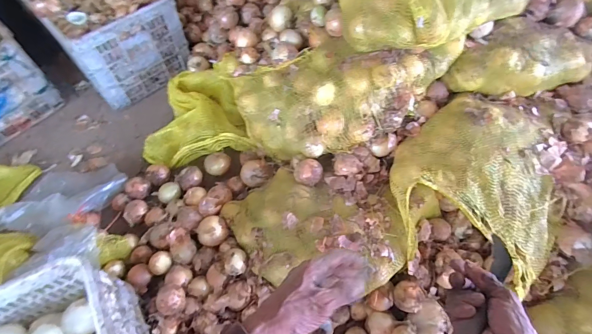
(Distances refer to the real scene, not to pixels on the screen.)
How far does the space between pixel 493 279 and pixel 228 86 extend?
0.85 m

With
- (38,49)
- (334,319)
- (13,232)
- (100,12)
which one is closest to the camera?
(334,319)

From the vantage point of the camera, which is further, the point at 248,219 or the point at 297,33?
the point at 297,33

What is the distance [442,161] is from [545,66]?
0.34 m

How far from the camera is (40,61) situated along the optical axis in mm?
1300

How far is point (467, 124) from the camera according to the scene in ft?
2.57

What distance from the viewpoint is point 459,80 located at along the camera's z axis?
861mm

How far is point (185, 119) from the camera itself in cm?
99.7

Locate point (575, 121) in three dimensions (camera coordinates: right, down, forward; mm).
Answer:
(657, -107, 788)

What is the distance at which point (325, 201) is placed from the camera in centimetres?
79.4

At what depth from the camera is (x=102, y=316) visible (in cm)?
57.4

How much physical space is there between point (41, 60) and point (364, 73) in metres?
1.25

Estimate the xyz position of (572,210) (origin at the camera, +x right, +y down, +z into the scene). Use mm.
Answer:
(610, 95, 740)

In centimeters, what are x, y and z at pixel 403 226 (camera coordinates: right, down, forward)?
(24.7, 13.7, 77.2)

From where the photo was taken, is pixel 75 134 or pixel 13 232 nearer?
pixel 13 232

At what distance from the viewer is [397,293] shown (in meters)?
0.73

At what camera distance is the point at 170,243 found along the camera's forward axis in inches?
32.78

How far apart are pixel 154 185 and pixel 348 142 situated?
568 millimetres

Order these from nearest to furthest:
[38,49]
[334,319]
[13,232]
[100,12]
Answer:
[334,319] < [13,232] < [100,12] < [38,49]

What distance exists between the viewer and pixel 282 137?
0.87m

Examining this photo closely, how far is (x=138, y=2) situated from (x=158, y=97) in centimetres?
32.7

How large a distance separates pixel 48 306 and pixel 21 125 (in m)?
0.67

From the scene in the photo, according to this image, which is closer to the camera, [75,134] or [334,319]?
[334,319]
